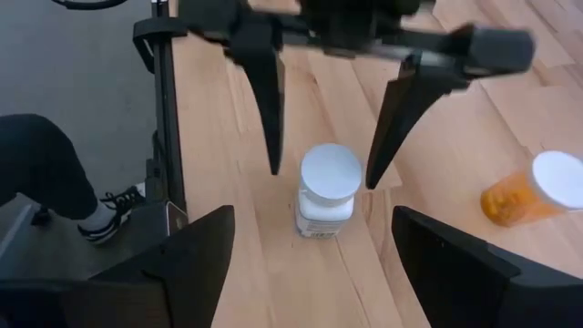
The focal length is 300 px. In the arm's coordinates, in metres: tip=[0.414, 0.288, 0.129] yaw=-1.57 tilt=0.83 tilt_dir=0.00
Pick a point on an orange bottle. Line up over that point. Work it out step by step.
Orange bottle: at (537, 194)
Going straight down, the gripper lands at: (303, 269)
Error right in the picture ≈ 0.165 m
Error up in the picture ≈ 0.044 m
Picture right, in the arm's axes = (cos(yaw), sin(yaw)) = (cos(-1.57), sin(-1.57)) = (0.001, -1.000)
Picture up, in the arm's axes = (-sin(yaw), cos(yaw)) = (1.000, 0.001)
Move = error right × picture right + error up × picture up = 0.165 × (0.001, -1.000) + 0.044 × (1.000, 0.001) = (0.044, -0.165) m
Goal = tip + move = (0.414, 0.288) + (0.044, -0.165) = (0.458, 0.123) m
Length of the move = √(0.044² + (-0.165)²) = 0.171 m
Lined up already (within 0.02 m)? 0.171 ≥ 0.02, so no
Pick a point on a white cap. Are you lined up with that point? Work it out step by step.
White cap: at (557, 168)
Going straight down, the gripper lands at: (303, 269)
Error right in the picture ≈ 0.182 m
Error up in the picture ≈ 0.062 m
Picture right, in the arm's axes = (cos(yaw), sin(yaw)) = (cos(-1.57), sin(-1.57)) = (0.001, -1.000)
Picture up, in the arm's axes = (-sin(yaw), cos(yaw)) = (1.000, 0.001)
Move = error right × picture right + error up × picture up = 0.182 × (0.001, -1.000) + 0.062 × (1.000, 0.001) = (0.062, -0.182) m
Goal = tip + move = (0.414, 0.288) + (0.062, -0.182) = (0.476, 0.106) m
Length of the move = √(0.062² + (-0.182)²) = 0.192 m
Lined up (within 0.02 m)? 0.192 ≥ 0.02, so no
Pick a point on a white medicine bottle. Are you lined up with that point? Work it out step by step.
White medicine bottle: at (331, 169)
Going straight down, the gripper lands at: (303, 269)
Error right in the picture ≈ 0.015 m
Error up in the picture ≈ 0.048 m
Picture right, in the arm's axes = (cos(yaw), sin(yaw)) = (cos(-1.57), sin(-1.57)) = (0.001, -1.000)
Picture up, in the arm's axes = (-sin(yaw), cos(yaw)) = (1.000, 0.001)
Move = error right × picture right + error up × picture up = 0.015 × (0.001, -1.000) + 0.048 × (1.000, 0.001) = (0.048, -0.015) m
Goal = tip + move = (0.414, 0.288) + (0.048, -0.015) = (0.462, 0.273) m
Length of the move = √(0.048² + (-0.015)²) = 0.050 m
Lined up (within 0.02 m)? 0.050 ≥ 0.02, so no
